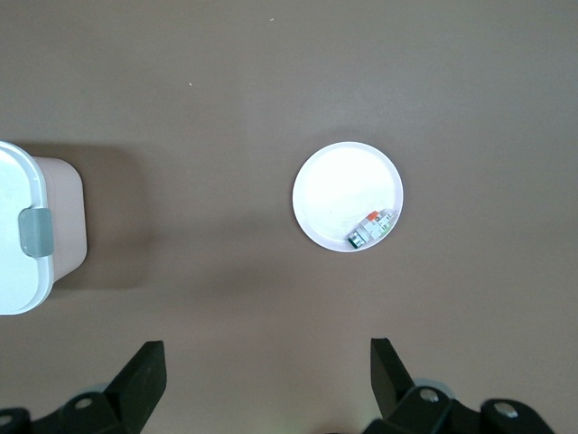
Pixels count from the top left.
1. What's the depth of the point at <287, 420> in this frame?
669 mm.
2. In this picture, how far from the camera is the point at <157, 334>?
643 mm.
3. Can you measure the point at <157, 334> to the point at <350, 189>?
439 mm.
4. Report the depth value at the point at <350, 189>.
595 mm.
